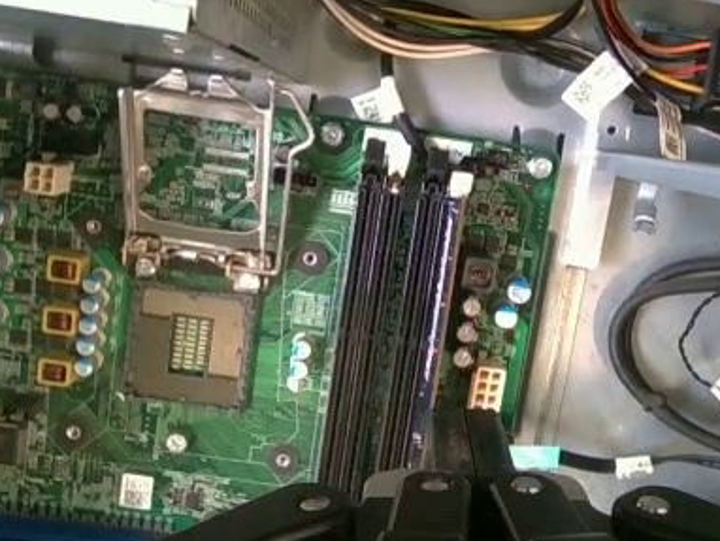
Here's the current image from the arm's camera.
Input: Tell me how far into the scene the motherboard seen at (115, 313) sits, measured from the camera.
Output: around 26 centimeters
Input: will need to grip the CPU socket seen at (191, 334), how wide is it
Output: around 4 centimeters
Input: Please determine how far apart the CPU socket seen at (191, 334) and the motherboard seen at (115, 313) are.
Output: around 3 centimeters
